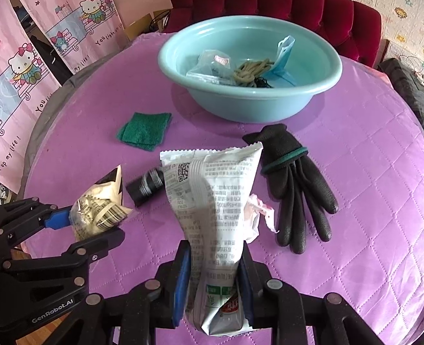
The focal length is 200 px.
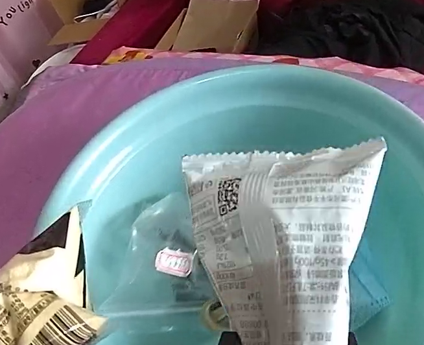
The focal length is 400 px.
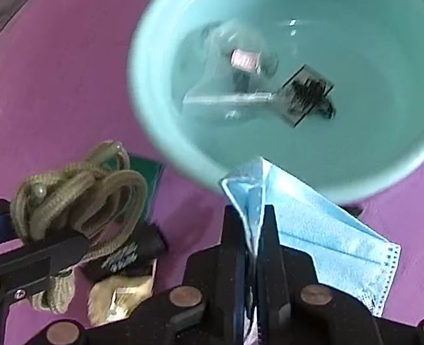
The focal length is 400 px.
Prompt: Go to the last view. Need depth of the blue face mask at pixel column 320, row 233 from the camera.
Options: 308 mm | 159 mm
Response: 159 mm

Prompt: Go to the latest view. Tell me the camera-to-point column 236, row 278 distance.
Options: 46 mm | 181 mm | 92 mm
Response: 92 mm

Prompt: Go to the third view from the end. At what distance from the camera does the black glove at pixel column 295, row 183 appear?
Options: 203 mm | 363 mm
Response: 203 mm

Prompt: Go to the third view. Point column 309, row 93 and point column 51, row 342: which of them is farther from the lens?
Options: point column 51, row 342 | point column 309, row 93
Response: point column 309, row 93

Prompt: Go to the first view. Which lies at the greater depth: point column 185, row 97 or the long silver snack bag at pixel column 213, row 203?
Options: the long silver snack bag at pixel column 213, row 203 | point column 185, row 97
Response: point column 185, row 97

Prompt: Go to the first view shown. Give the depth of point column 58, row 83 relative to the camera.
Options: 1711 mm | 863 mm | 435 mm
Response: 863 mm

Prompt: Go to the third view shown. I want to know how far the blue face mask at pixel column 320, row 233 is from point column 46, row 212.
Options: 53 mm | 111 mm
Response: 111 mm

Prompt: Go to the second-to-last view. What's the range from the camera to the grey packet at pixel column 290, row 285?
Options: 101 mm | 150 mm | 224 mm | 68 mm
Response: 101 mm

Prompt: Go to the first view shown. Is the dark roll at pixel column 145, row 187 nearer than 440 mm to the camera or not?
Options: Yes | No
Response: Yes

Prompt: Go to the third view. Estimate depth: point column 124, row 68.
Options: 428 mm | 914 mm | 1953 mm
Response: 428 mm

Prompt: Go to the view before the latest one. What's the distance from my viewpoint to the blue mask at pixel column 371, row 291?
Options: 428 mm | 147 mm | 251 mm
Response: 251 mm

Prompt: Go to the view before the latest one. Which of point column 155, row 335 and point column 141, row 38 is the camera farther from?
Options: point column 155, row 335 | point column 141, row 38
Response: point column 141, row 38

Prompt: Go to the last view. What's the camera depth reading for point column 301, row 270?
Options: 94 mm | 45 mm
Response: 94 mm

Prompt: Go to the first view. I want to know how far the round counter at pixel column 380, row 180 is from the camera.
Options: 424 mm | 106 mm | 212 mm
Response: 212 mm

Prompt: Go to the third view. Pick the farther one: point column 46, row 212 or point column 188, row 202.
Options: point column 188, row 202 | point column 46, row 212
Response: point column 188, row 202

